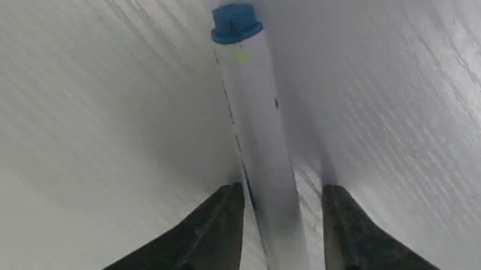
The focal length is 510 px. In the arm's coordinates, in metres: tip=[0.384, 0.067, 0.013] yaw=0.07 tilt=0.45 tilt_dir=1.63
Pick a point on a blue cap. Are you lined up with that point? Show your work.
Blue cap: at (236, 22)
Going straight down, the gripper lands at: (282, 193)
Error right in the image ≈ -0.009 m
Error up in the image ≈ 0.051 m
Image right, in the arm's axes = (cos(yaw), sin(yaw)) = (cos(0.07), sin(0.07)) = (0.998, 0.070)
Image up, in the arm's axes = (-sin(yaw), cos(yaw)) = (-0.070, 0.998)
Move = error right × image right + error up × image up = -0.009 × (0.998, 0.070) + 0.051 × (-0.070, 0.998) = (-0.013, 0.050) m
New position = tip + move = (0.384, 0.067) + (-0.013, 0.050) = (0.371, 0.117) m
Distance to move = √((-0.013)² + 0.050²) = 0.052 m
Lined up (within 0.02 m)? 0.052 ≥ 0.02, so no
